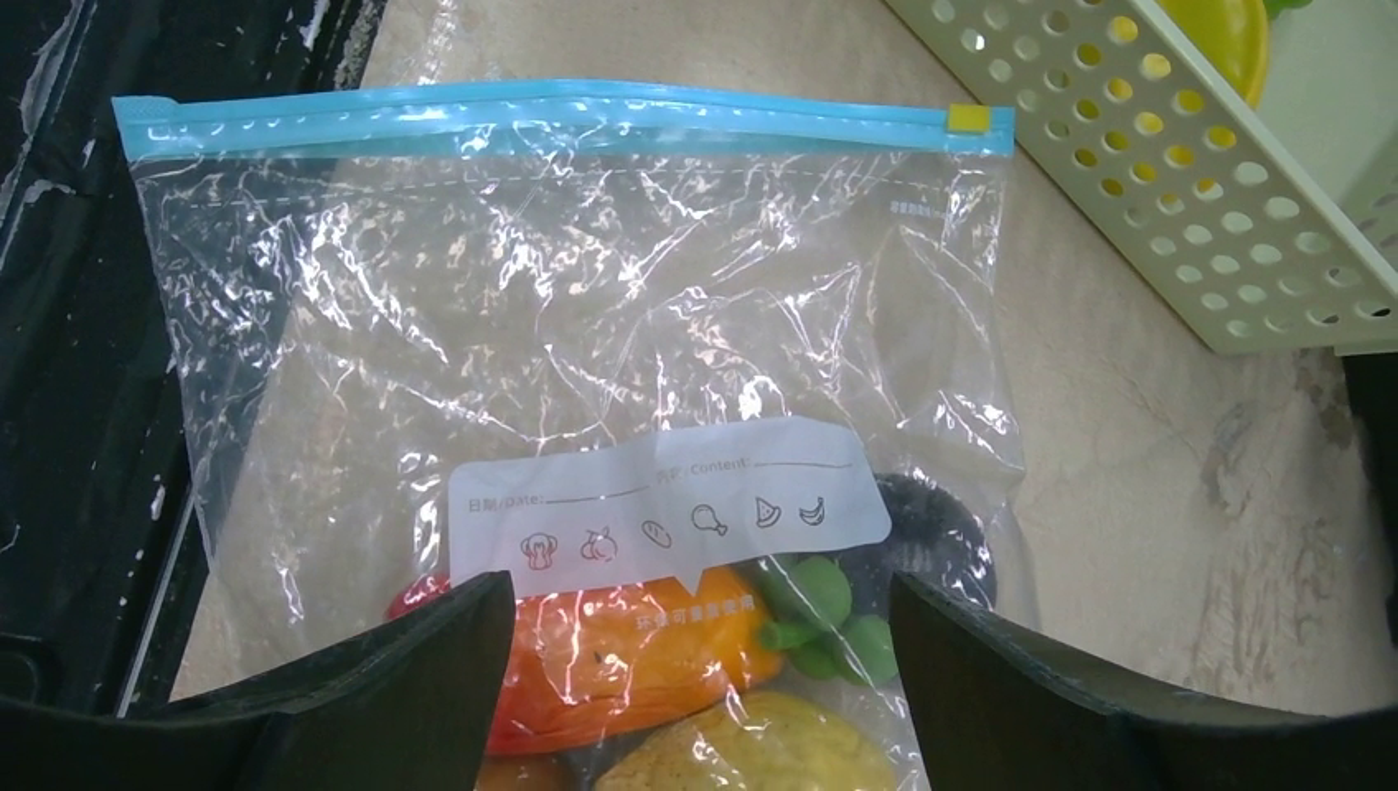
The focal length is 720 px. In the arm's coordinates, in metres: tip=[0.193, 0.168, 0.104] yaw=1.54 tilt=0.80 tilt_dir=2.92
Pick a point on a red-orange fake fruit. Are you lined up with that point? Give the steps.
Red-orange fake fruit: pixel (633, 651)
Going straight down, the gripper lands at: (667, 548)
Offset right in the picture ~ -0.009 m
Offset up in the picture ~ -0.026 m
Picture right, in the arm's axes = (cos(yaw), sin(yaw)) = (cos(1.54), sin(1.54)) = (0.031, 1.000)
Picture up, in the arm's axes = (-sin(yaw), cos(yaw)) = (-1.000, 0.031)
Move = offset right * picture right + offset up * picture up = -0.009 * (0.031, 1.000) + (-0.026) * (-1.000, 0.031) = (0.026, -0.010) m
Goal = tip + move = (0.193, 0.168) + (0.026, -0.010) = (0.219, 0.158) m
Length of the move = sqrt(0.026**2 + (-0.010)**2) = 0.028 m
Lined up (within 0.02 m)? 0.028 >= 0.02, so no
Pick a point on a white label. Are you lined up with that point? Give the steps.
White label: pixel (686, 501)
Going straight down, the gripper lands at: (667, 548)
Offset right in the picture ~ 0.006 m
Offset up in the picture ~ 0.013 m
Picture right, in the arm's axes = (cos(yaw), sin(yaw)) = (cos(1.54), sin(1.54)) = (0.031, 1.000)
Picture up, in the arm's axes = (-sin(yaw), cos(yaw)) = (-1.000, 0.031)
Move = offset right * picture right + offset up * picture up = 0.006 * (0.031, 1.000) + 0.013 * (-1.000, 0.031) = (-0.013, 0.006) m
Goal = tip + move = (0.193, 0.168) + (-0.013, 0.006) = (0.180, 0.174) m
Length of the move = sqrt((-0.013)**2 + 0.006**2) = 0.014 m
Lined up (within 0.02 m)? 0.014 < 0.02, so yes
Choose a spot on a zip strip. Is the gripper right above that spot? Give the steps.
Zip strip: pixel (172, 131)
Going straight down, the gripper lands at: (667, 548)
Offset right in the picture ~ -0.128 m
Offset up in the picture ~ 0.110 m
Picture right, in the arm's axes = (cos(yaw), sin(yaw)) = (cos(1.54), sin(1.54)) = (0.031, 1.000)
Picture up, in the arm's axes = (-sin(yaw), cos(yaw)) = (-1.000, 0.031)
Move = offset right * picture right + offset up * picture up = -0.128 * (0.031, 1.000) + 0.110 * (-1.000, 0.031) = (-0.114, -0.125) m
Goal = tip + move = (0.193, 0.168) + (-0.114, -0.125) = (0.079, 0.043) m
Length of the move = sqrt((-0.114)**2 + (-0.125)**2) = 0.169 m
Lined up (within 0.02 m)? 0.169 >= 0.02, so no
